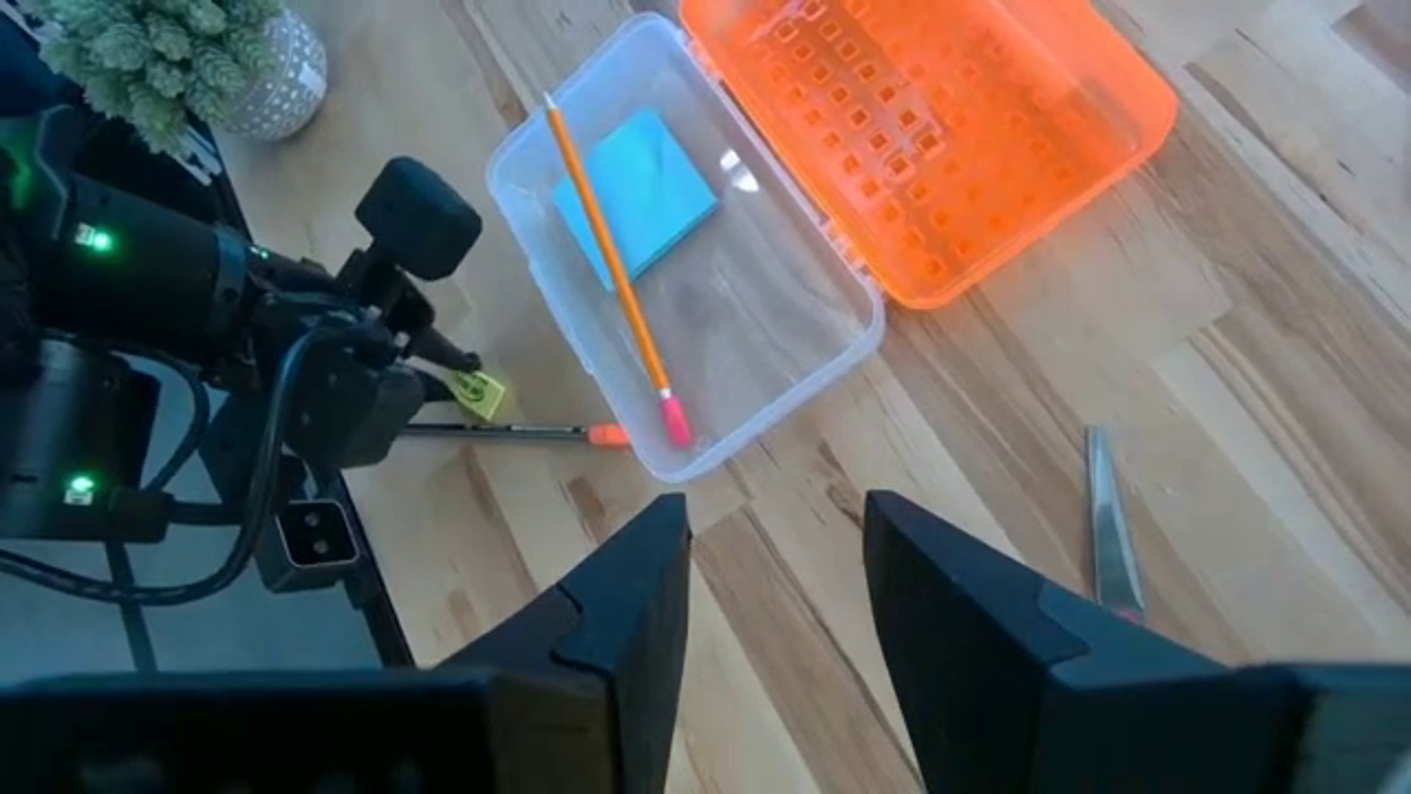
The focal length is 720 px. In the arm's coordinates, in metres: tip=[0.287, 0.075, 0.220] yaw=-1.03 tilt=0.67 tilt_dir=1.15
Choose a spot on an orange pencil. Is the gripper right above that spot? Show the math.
Orange pencil: pixel (614, 261)
Going straight down, the gripper lands at: (954, 524)
Error right in the image ≈ -0.160 m
Error up in the image ≈ 0.135 m
Image right, in the arm's axes = (cos(yaw), sin(yaw)) = (cos(-1.03), sin(-1.03)) = (0.515, -0.857)
Image up, in the arm's axes = (-sin(yaw), cos(yaw)) = (0.857, 0.515)
Move = error right × image right + error up × image up = -0.160 × (0.515, -0.857) + 0.135 × (0.857, 0.515) = (0.033, 0.207) m
New position = tip + move = (0.287, 0.075) + (0.033, 0.207) = (0.320, 0.282) m
Distance to move = √(0.033² + 0.207²) = 0.210 m
Lined up (within 0.02 m)? 0.210 ≥ 0.02, so no
